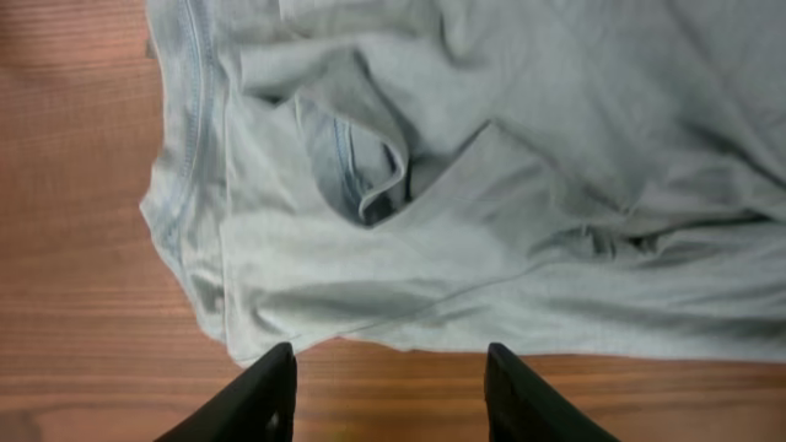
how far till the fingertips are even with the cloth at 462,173 roughly 12.2 cm
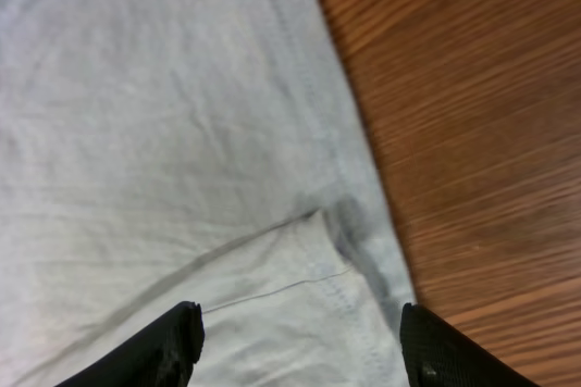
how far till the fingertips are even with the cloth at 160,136 roughly 9.5 cm
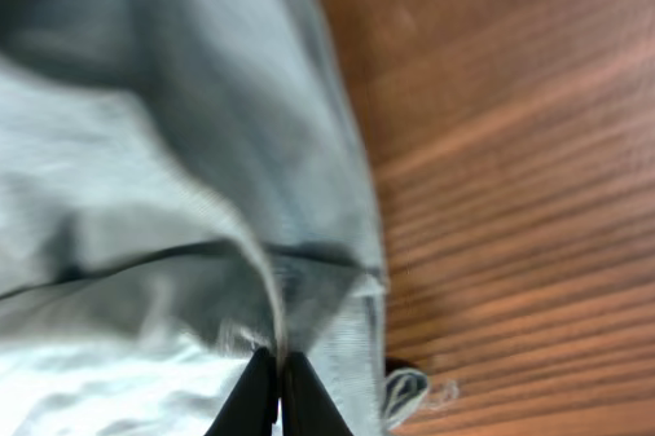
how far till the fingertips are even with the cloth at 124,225 roughly 3.8 cm
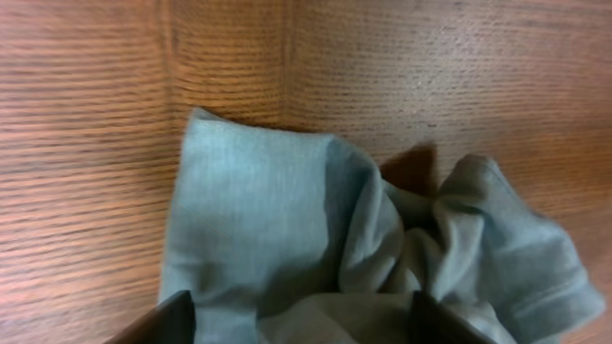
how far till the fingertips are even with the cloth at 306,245 roughly 3.0 cm
